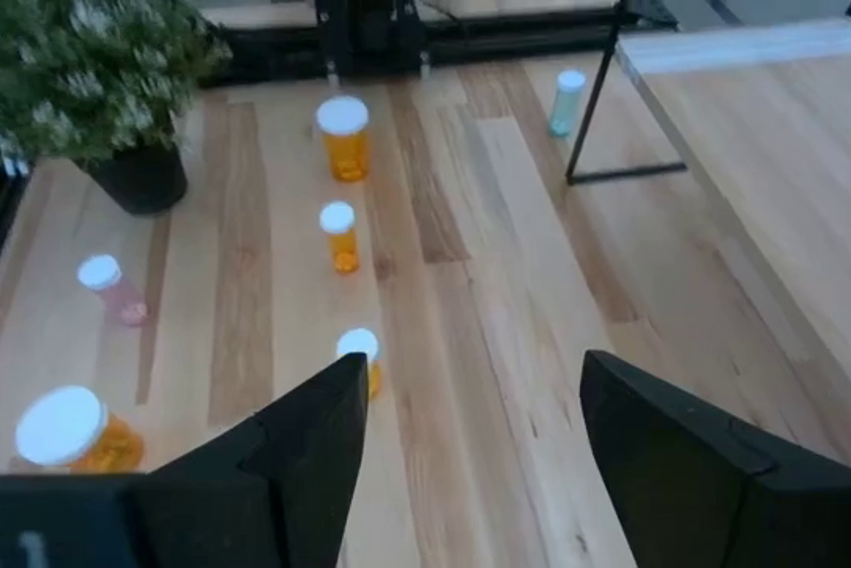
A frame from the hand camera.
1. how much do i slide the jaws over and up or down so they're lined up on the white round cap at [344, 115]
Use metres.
0.089 m left, then 0.039 m up
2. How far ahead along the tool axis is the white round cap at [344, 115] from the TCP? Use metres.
0.385 m
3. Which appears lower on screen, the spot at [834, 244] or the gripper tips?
the gripper tips
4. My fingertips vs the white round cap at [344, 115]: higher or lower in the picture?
lower
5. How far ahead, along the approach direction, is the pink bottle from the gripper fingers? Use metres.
0.241 m
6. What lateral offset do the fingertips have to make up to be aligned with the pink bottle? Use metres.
0.244 m left
